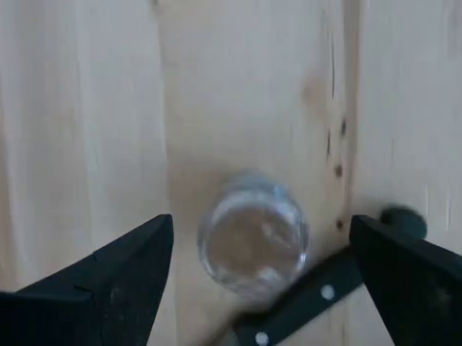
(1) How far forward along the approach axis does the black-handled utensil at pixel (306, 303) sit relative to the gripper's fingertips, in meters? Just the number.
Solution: 0.022
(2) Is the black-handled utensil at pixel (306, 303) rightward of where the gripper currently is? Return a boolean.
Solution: True
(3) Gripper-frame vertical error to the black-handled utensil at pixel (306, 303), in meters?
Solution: down 0.055
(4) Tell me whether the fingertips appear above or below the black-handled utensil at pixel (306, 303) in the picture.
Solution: Above
